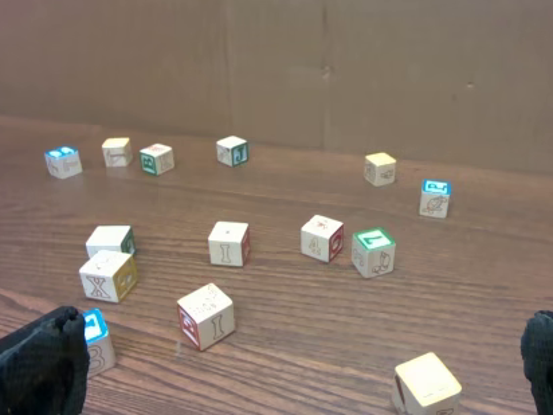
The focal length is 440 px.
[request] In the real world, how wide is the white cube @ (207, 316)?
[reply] 41 millimetres
